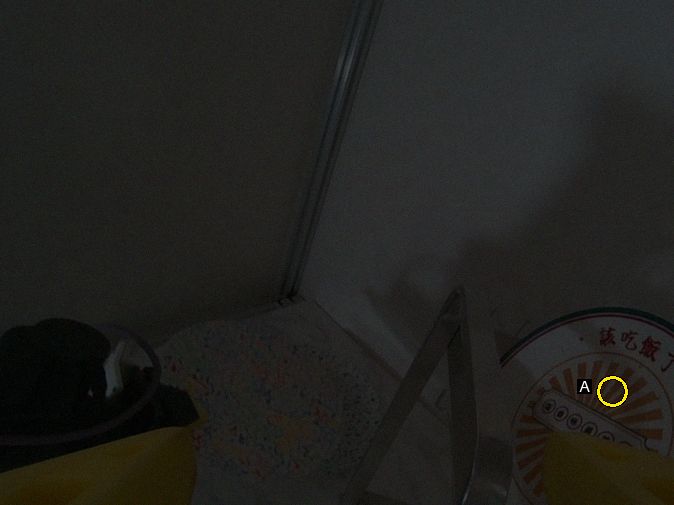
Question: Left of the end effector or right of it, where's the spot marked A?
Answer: Right

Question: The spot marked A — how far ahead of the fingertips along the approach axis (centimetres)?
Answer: 16.0 cm

